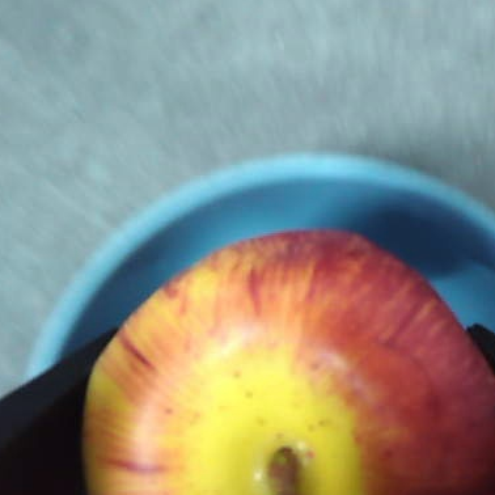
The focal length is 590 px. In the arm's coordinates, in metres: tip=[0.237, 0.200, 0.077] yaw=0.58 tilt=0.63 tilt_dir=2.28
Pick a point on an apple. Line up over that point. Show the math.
Apple: at (297, 380)
Spot straight below the gripper: (299, 347)
Gap right in the image: about 0.003 m
Gap up in the image: about -0.006 m
Image right, in the arm's axes = (cos(yaw), sin(yaw)) = (cos(0.58), sin(0.58)) = (0.836, 0.548)
Image up, in the arm's axes = (-sin(yaw), cos(yaw)) = (-0.548, 0.836)
Move = gap right * image right + gap up * image up = 0.003 * (0.836, 0.548) + (-0.006) * (-0.548, 0.836) = (0.006, -0.003) m
Target = tip + move = (0.237, 0.200) + (0.006, -0.003) = (0.243, 0.197) m
Length of the move = sqrt(0.006^2 + (-0.003)^2) = 0.007 m
Lined up before the move (within 0.02 m)? 0.007 < 0.02, so yes
